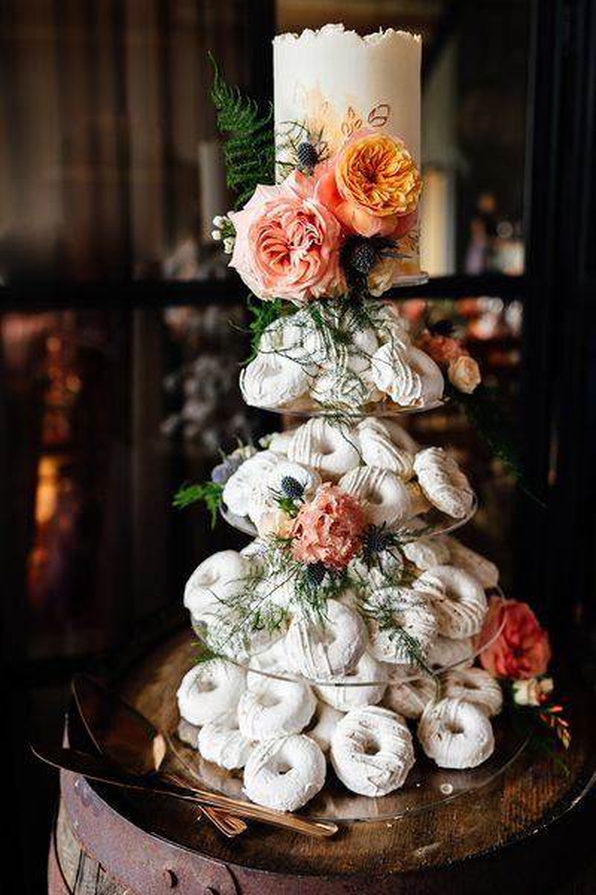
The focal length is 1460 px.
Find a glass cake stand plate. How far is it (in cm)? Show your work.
Pixel: (367, 807)
Opposite edges: (188, 783), (504, 771)
Size in pixels = sqrt((504 - 188)^2 + (783 - 771)^2) = 316 px
Physical size: about 29.1 cm
Distance from the camera = focal length * physical size / size in pixels = 1460 * 29.1 / 316 = 134.4 cm
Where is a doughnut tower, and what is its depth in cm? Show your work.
Pixel: (338, 485)
Opposite edges: (338, 26), (338, 777)
Size in pixels = 777 - 26 = 751 px
Physical size: about 68.3 cm
Distance from the camera = focal length * physical size / size in pixels = 1460 * 68.3 / 751 = 132.8 cm
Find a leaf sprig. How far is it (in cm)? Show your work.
Pixel: (243, 139)
Opposite edges: (210, 55), (254, 191)
Size in pixels = sqrt((254 - 210)^2 + (191 - 55)^2) = 143 px
Physical size: about 12.9 cm
Distance from the camera = focal length * physical size / size in pixels = 1460 * 12.9 / 143 = 131.7 cm
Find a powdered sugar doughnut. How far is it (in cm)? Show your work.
Pixel: (371, 751)
Opposite edges: (365, 707), (379, 794)
Size in pixels = sqrt((379 - 365)^2 + (794 - 707)^2) = 88 px
Physical size: about 7.9 cm
Distance from the camera = focal length * physical size / size in pixels = 1460 * 7.9 / 88 = 131.1 cm
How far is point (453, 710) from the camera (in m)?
1.37
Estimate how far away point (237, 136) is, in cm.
131.6
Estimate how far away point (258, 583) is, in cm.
133.7
